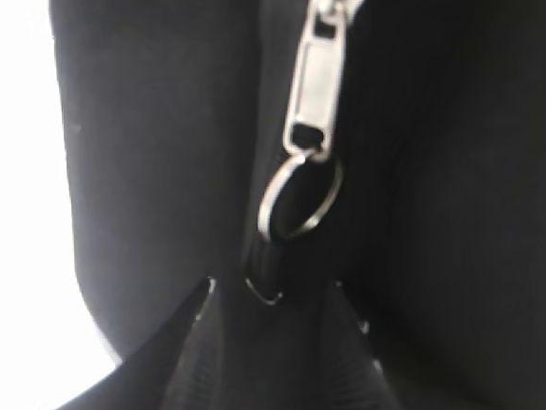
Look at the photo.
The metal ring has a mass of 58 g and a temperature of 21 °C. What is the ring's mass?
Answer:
The ring's mass is 58 g.
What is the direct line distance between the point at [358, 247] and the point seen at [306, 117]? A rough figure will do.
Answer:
about 4 cm
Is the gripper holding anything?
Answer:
The gripper's fingers look open near the hanging ring, and they don't clearly hold anything.
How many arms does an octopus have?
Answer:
An octopus has eight arms.
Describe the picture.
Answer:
A blurry close-up shows a silver metal pull with a ring hanging against black material, with dark gripper fingers at the bottom edge.
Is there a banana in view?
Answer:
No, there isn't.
